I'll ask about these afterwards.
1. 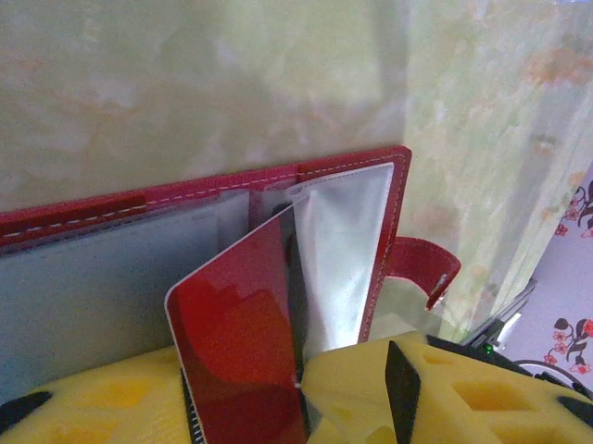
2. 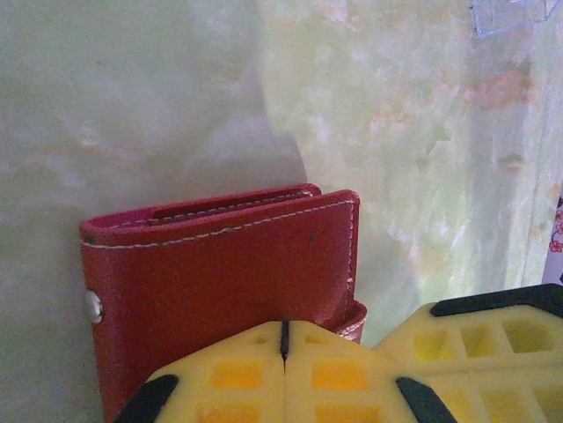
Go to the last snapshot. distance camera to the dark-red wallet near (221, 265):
7.8 centimetres
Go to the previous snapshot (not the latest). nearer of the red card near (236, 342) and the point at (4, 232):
The point at (4, 232)
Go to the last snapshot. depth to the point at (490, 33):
20.6 centimetres
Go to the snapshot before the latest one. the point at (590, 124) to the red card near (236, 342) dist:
46.6 centimetres
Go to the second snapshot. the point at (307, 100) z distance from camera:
11.1 centimetres
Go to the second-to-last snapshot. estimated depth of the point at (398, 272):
16.8 centimetres
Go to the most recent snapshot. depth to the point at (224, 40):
8.7 centimetres
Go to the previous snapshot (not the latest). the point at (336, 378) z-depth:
10.5 centimetres
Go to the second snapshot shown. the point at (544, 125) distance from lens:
34.3 centimetres
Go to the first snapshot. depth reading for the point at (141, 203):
7.5 centimetres
